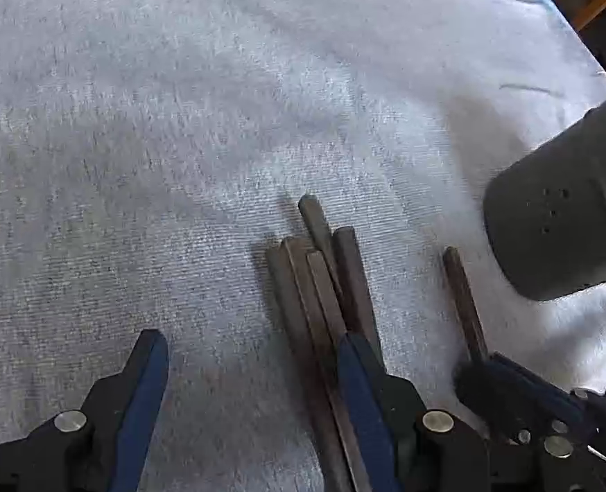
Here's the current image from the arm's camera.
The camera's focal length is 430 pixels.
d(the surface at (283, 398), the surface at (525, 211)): 5.4 inches
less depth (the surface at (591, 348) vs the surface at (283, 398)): the surface at (283, 398)
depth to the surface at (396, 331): 6.3 inches
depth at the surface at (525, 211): 7.1 inches
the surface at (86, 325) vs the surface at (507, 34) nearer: the surface at (86, 325)
